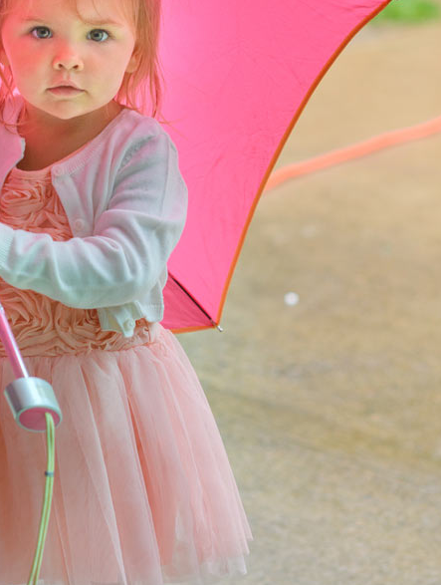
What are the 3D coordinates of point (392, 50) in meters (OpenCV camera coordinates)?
(0.70, -0.98, 12.68)

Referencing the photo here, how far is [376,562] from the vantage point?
18.1 feet

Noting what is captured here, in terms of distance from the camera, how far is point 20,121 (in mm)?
4025

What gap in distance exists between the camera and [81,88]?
149 inches

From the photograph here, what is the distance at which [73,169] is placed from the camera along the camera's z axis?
3850 millimetres

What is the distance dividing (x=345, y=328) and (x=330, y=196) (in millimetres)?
1841

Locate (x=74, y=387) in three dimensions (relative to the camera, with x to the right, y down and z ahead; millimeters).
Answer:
(-179, 116, 3821)

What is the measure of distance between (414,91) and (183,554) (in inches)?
301

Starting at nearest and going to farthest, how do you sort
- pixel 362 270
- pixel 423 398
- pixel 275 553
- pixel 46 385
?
pixel 46 385 → pixel 275 553 → pixel 423 398 → pixel 362 270

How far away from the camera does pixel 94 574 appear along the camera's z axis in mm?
3811

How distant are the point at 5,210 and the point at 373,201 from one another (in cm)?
547

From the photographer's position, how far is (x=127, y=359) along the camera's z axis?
3930 millimetres

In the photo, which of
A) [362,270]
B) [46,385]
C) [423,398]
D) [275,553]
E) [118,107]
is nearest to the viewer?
[46,385]

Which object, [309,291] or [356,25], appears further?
[309,291]

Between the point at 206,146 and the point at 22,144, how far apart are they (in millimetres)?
641

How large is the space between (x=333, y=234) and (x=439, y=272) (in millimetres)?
583

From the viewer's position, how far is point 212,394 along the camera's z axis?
684 centimetres

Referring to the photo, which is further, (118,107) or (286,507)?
(286,507)

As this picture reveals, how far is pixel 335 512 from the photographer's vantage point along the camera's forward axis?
587 centimetres

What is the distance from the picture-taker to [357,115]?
10967 millimetres

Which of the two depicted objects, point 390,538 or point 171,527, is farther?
point 390,538

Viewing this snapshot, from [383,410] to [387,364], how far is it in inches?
18.3

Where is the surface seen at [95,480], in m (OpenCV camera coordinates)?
(-0.15, 0.23, 3.79)
